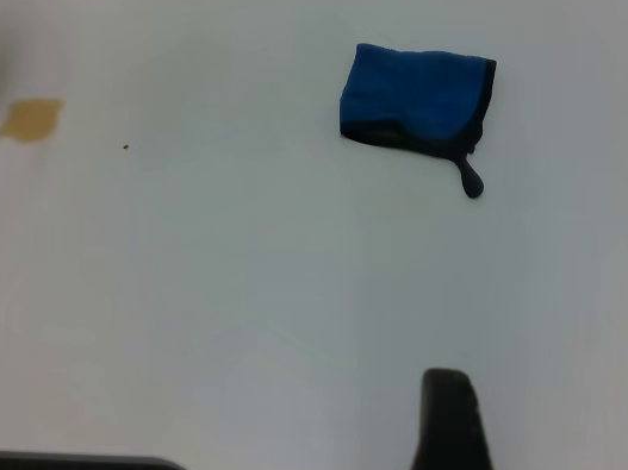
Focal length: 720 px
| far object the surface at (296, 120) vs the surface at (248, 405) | the surface at (296, 120) |
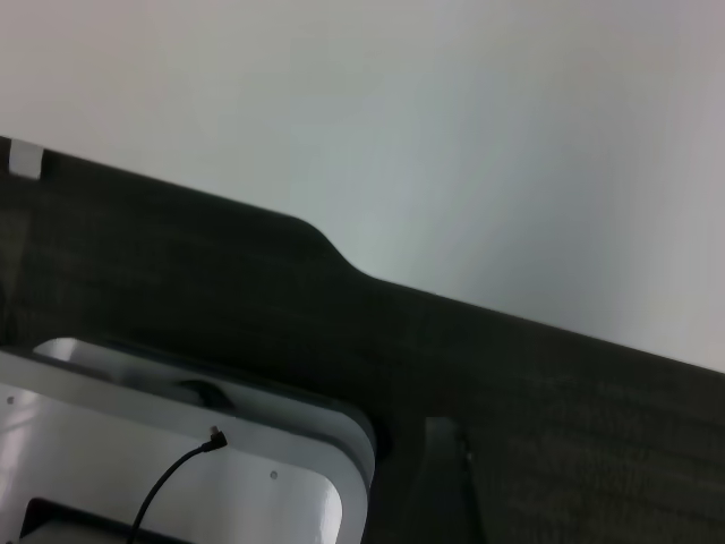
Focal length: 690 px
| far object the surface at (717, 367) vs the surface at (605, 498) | the surface at (605, 498) |
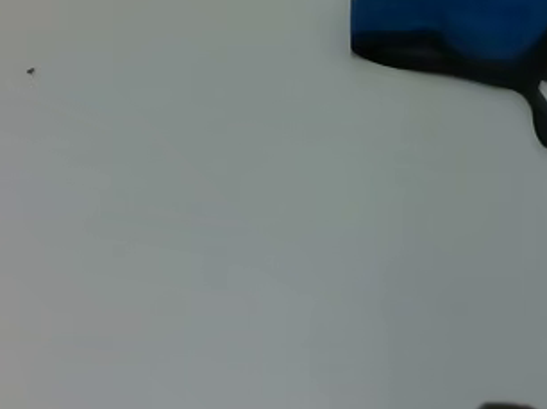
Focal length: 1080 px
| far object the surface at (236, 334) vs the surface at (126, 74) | the surface at (126, 74) |
